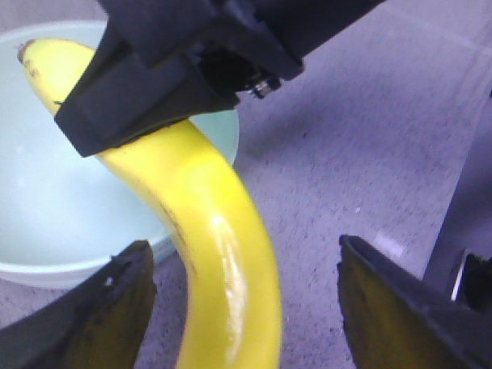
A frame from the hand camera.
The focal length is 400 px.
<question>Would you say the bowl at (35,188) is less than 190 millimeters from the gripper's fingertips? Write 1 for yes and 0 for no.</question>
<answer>0</answer>
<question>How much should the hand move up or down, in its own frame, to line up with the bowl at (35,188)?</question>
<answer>The up/down move of the end effector in its own frame that lines it up with the bowl at (35,188) is 43 millimeters down.</answer>
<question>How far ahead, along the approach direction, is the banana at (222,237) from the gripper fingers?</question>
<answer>The gripper's remaining advance to be level with the banana at (222,237) is 34 millimeters.</answer>
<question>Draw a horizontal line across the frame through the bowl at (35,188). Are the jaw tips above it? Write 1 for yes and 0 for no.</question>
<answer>0.</answer>
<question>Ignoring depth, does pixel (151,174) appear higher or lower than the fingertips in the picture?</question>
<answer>In the picture, pixel (151,174) appears higher than the fingertips.</answer>
